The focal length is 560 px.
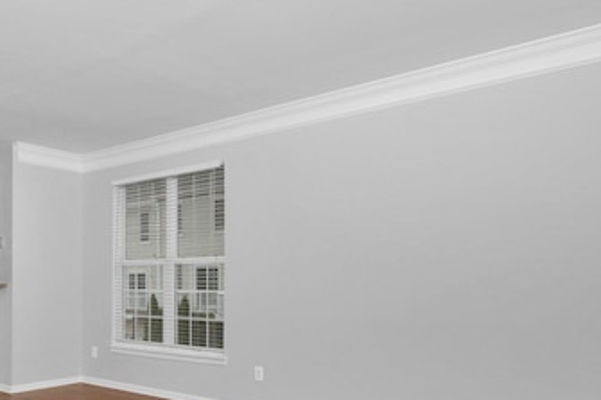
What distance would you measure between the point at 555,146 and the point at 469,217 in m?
0.64

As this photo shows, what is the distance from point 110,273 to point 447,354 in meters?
3.59

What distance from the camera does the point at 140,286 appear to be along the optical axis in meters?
5.66

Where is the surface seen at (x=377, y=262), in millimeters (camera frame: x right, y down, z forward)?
(544, 467, 4168)

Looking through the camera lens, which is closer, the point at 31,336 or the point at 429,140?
the point at 429,140

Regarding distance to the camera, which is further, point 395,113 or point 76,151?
point 76,151

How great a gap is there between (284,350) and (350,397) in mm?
666

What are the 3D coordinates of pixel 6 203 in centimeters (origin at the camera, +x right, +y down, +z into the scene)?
(-300, 3, 544)

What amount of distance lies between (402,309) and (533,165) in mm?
1234

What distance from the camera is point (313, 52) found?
3698 millimetres

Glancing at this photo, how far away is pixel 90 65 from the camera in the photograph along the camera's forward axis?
369 centimetres

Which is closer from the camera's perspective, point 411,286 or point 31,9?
point 31,9

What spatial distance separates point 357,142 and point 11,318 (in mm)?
3785

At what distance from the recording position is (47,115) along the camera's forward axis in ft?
15.4

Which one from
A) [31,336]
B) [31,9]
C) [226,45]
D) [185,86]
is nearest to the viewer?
[31,9]

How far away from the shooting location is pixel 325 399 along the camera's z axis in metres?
4.26

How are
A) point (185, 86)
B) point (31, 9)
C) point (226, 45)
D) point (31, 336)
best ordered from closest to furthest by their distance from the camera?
point (31, 9) < point (226, 45) < point (185, 86) < point (31, 336)

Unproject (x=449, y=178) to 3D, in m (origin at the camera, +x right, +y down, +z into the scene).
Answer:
(0.97, -0.13, 3.97)

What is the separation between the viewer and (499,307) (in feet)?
12.1

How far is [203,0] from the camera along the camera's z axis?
9.70 ft

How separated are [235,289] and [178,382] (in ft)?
3.76

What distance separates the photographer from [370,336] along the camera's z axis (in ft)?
13.5

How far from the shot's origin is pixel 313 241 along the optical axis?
449 centimetres
